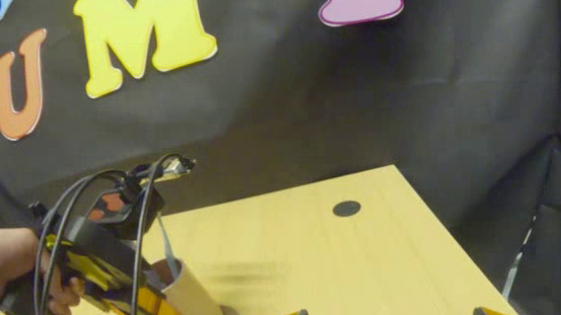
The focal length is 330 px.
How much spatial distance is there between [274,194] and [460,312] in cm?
55.7

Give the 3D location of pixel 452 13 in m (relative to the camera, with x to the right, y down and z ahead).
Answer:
(0.329, -0.352, 0.546)

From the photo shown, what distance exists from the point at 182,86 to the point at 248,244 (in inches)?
15.39

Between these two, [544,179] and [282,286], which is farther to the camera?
[544,179]

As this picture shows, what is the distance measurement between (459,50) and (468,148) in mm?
270

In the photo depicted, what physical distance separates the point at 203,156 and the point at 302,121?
9.67 inches

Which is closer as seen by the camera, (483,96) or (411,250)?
(411,250)

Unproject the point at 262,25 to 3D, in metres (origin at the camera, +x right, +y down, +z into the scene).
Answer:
(-0.054, -0.293, 0.604)

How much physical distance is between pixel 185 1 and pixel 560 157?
96.5 centimetres

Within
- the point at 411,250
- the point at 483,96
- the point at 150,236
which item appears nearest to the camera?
the point at 411,250

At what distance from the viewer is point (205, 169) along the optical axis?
0.756 m

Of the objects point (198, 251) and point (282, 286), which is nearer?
point (282, 286)

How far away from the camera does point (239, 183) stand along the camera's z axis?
0.775 metres

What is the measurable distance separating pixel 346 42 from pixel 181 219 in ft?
2.013

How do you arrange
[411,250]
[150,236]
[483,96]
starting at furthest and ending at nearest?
[150,236], [483,96], [411,250]

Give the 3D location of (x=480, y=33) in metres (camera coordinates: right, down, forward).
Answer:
(0.397, -0.313, 0.547)

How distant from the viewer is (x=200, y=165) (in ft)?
2.467

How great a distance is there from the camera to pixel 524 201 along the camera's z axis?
2.330 ft

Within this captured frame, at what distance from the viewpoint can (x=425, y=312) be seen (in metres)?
0.355

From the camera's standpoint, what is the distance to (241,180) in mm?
771

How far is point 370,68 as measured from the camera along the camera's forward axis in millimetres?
628

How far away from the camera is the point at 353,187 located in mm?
763

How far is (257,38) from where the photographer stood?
2.020 feet
